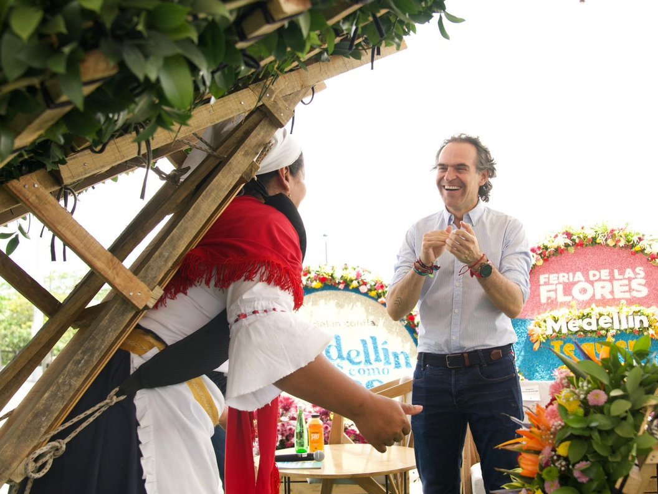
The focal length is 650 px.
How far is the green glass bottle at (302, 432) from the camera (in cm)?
373.2
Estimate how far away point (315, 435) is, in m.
3.719
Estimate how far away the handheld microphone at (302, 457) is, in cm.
350.0
